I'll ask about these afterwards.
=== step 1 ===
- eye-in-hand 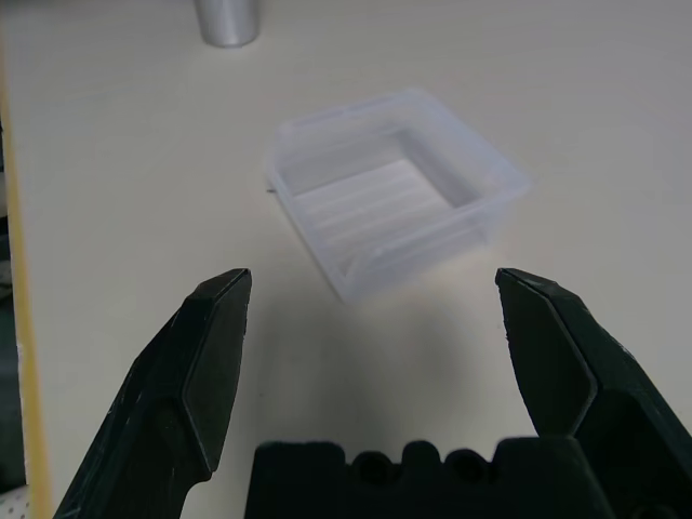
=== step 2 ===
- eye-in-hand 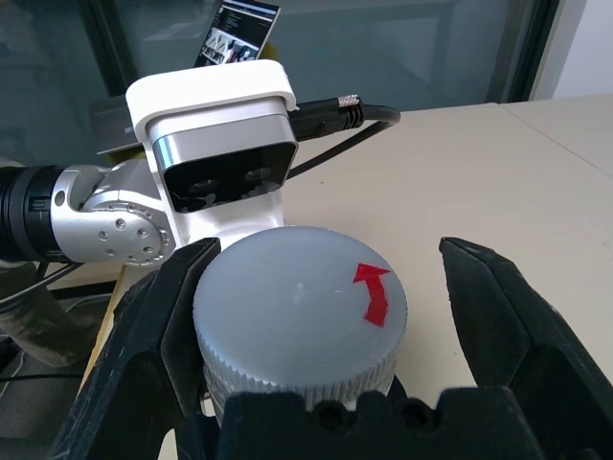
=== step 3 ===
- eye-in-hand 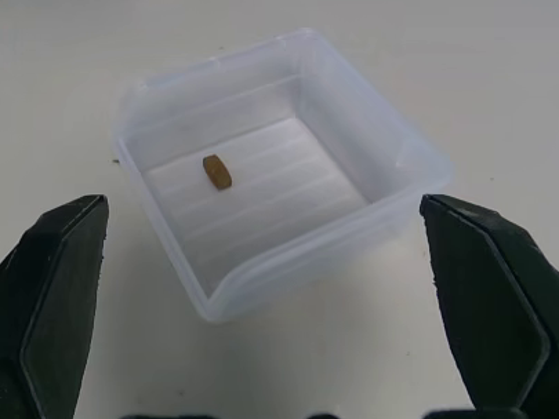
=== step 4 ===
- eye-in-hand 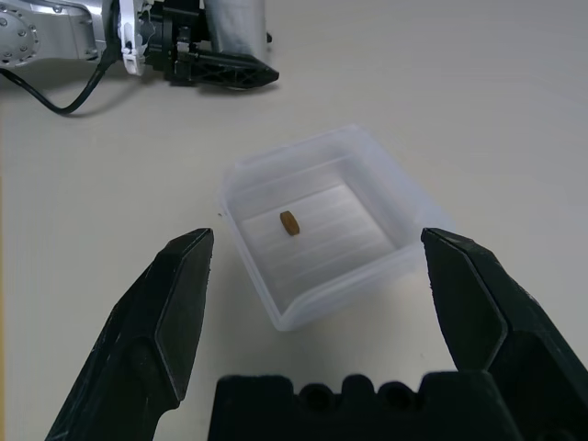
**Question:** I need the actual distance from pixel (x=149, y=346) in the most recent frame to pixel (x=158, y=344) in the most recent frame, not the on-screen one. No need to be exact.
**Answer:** approx 2 mm

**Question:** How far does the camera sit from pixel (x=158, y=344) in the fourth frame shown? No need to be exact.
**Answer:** 77 mm or so.

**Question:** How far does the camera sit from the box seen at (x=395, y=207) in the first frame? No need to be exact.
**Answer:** It's roughly 231 mm from the lens.

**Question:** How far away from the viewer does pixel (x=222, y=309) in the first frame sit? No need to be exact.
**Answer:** Approximately 98 mm.

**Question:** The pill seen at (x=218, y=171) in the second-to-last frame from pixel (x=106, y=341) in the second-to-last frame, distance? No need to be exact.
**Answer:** 77 mm or so.

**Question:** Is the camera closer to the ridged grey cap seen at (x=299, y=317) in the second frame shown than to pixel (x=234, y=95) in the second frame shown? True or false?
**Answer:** True

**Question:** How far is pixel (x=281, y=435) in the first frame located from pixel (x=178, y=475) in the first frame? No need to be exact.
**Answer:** Straight line: 85 mm.

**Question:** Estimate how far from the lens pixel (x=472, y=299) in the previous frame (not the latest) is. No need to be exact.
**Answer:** Around 104 mm.

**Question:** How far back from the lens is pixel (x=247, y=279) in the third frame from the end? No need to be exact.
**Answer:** I'd say 95 mm.

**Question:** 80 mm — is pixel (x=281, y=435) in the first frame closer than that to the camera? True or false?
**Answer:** False

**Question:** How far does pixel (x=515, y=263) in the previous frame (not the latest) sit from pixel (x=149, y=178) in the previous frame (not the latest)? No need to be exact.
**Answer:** I get 152 mm.

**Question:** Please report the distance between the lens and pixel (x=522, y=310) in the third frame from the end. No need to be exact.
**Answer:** Maybe 81 mm.

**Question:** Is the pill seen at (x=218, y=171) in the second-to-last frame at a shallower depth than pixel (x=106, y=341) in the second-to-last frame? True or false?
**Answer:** False

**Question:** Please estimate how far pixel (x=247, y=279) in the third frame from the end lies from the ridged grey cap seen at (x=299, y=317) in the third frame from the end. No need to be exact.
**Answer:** I'd say 17 mm.

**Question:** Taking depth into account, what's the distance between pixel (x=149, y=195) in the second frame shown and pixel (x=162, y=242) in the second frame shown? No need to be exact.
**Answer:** Around 23 mm, point to point.

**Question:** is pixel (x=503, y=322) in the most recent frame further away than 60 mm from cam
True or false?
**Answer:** True

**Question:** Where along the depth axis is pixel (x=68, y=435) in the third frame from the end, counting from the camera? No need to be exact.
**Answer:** It's 61 mm away.

